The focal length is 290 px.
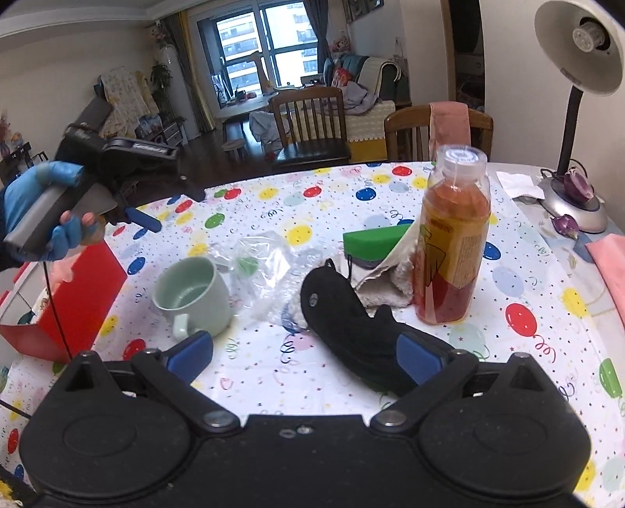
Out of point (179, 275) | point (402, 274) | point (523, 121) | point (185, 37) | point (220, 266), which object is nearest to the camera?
point (402, 274)

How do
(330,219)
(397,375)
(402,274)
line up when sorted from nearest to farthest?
1. (397,375)
2. (402,274)
3. (330,219)

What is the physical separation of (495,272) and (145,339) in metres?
0.483

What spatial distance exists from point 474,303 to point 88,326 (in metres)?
0.544

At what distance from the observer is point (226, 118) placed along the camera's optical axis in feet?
9.500

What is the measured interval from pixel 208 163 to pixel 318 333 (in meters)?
3.250

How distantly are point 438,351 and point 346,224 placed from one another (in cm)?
37.6

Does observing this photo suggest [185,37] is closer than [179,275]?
No

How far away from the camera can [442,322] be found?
291 millimetres

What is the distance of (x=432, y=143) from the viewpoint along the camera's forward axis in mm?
960

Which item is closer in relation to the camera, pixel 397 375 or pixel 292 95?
pixel 397 375

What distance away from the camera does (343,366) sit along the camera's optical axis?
28.0 centimetres

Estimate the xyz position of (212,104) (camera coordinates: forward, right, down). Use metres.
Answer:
(4.254, -1.662, -2.531)

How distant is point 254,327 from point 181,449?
0.298 metres

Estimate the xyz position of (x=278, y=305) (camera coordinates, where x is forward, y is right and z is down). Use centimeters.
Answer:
(35.2, -4.2, 6.3)

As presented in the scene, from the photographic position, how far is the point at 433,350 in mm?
101

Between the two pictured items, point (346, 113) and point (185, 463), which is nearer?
point (185, 463)

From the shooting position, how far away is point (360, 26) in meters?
2.516

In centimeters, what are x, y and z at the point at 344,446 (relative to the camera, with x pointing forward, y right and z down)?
(5.1, 0.7, 4.0)

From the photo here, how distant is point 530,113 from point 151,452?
1018mm

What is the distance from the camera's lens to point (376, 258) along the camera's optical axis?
31.0 cm

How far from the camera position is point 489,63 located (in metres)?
0.745

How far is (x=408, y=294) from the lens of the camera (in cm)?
31.4
